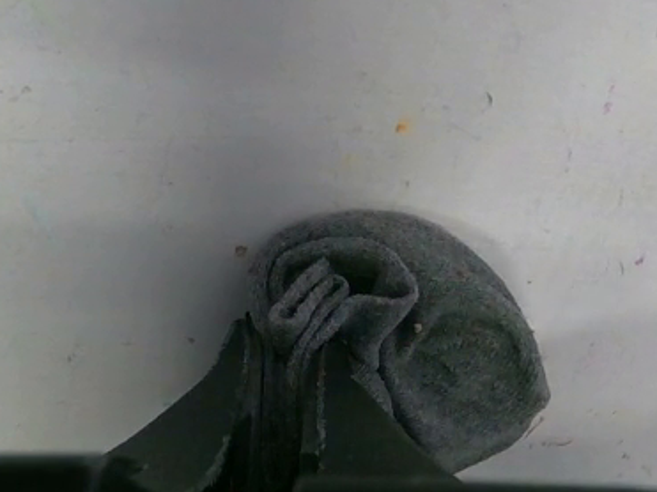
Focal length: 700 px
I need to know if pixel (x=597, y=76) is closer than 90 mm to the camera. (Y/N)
N

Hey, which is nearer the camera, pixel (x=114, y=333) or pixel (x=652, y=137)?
pixel (x=114, y=333)

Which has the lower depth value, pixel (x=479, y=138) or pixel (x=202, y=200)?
pixel (x=202, y=200)

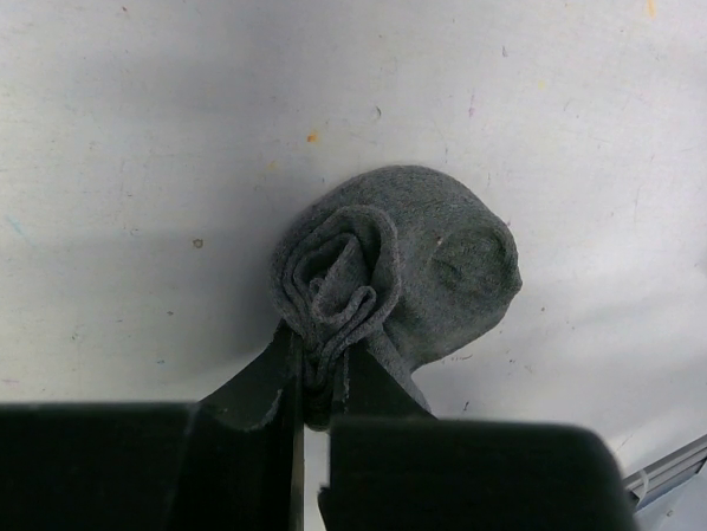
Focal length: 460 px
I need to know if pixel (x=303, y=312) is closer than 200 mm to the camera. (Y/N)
Y

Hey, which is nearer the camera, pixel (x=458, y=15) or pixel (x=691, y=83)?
pixel (x=458, y=15)

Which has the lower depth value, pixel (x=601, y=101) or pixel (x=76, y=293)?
pixel (x=76, y=293)

